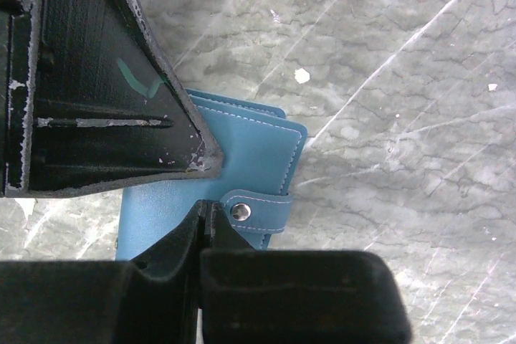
[request] Check whether the wallet at (261, 139) sits less than 90 mm away from the jaw tips.
[reply] Yes
